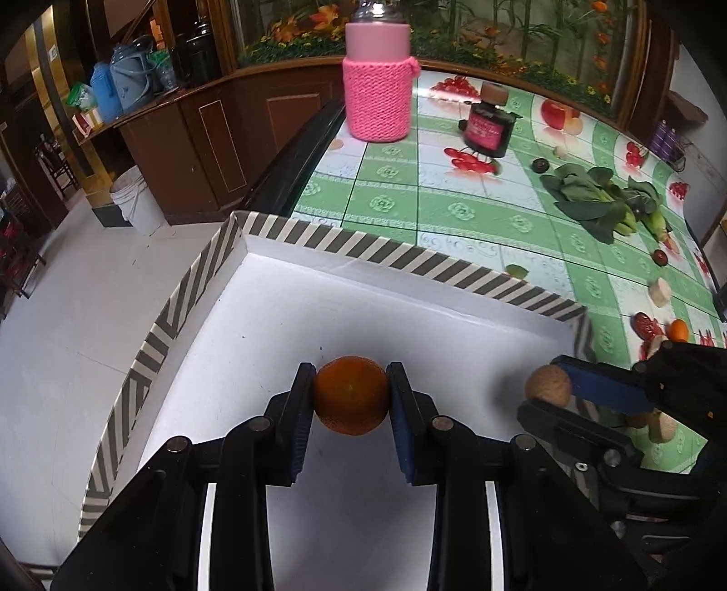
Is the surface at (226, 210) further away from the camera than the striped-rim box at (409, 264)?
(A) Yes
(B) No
(A) Yes
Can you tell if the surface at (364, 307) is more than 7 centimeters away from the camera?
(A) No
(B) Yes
(B) Yes
